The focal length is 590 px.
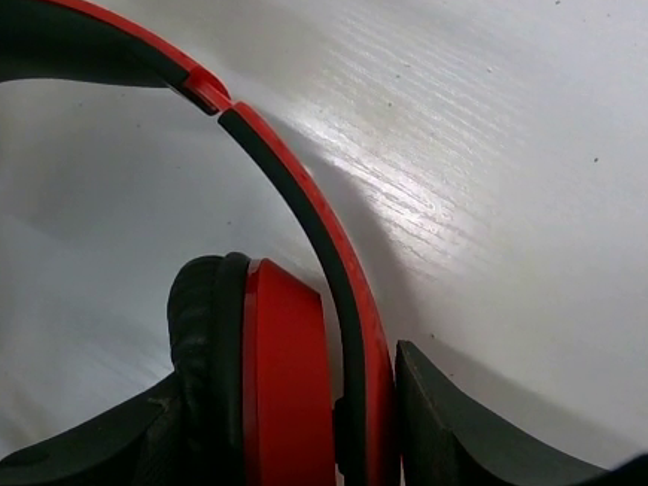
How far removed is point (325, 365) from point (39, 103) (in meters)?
0.15

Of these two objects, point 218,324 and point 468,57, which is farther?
point 468,57

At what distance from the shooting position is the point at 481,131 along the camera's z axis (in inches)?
6.63

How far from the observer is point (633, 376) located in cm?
15.4

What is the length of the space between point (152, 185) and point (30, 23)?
66 millimetres

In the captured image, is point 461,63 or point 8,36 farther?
point 461,63

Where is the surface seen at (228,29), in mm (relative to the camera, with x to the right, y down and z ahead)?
(-30, -68, 192)

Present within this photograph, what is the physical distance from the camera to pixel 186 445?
103 millimetres

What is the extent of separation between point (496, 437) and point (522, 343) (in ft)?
0.27

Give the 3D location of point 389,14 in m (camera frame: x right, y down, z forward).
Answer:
(0.020, -0.068, 0.178)

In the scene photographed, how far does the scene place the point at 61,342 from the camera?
204 mm

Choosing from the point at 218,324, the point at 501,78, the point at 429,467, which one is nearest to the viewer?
the point at 429,467

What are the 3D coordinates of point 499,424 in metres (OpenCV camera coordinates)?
(0.028, 0.029, 0.091)

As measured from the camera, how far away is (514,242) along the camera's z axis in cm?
16.5

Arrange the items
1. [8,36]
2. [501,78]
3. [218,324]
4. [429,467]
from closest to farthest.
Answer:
[429,467] → [218,324] → [8,36] → [501,78]

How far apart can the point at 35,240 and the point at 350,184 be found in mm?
116

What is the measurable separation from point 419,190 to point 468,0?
56 mm

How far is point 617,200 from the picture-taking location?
158 millimetres

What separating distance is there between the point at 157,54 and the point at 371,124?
6.8cm

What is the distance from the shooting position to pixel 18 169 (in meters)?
0.21

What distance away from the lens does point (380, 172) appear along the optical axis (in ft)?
0.58

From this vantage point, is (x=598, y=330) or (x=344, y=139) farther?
(x=344, y=139)

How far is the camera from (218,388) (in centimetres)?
10.7
